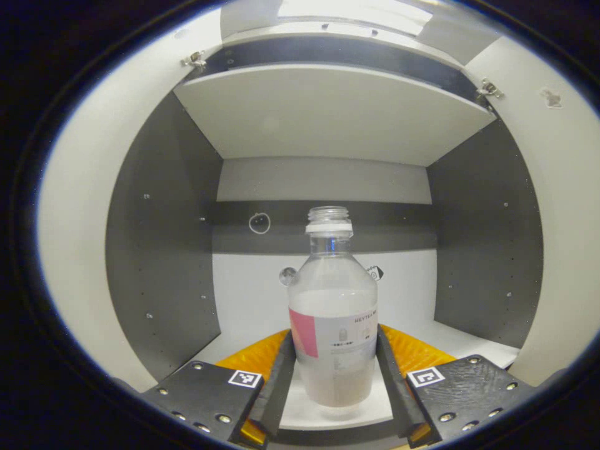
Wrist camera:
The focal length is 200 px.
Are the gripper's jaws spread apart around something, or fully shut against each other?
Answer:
Spread apart around something
At what distance from the camera does the white cabinet shelf @ x=460, y=340 appear? Measure in centimetres.
Answer:
23.1 cm
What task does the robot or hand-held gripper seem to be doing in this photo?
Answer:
Grasping a bottle in a cabinet
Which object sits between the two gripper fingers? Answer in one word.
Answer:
Bottle
How far away does the spot at pixel x=336, y=305 sit from the point where this was shot? Measure in centimetres.
Answer:
9.9 cm
camera to the spot at pixel x=489, y=205 distance pls
Measure in centimetres.
Answer:
22.7 cm
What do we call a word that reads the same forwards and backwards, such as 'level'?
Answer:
A word that reads the same in both directions is called a palindrome.
Guess how far the spot at pixel x=447, y=164 is from the lens. Measure in centimetres.
Answer:
34.0 cm
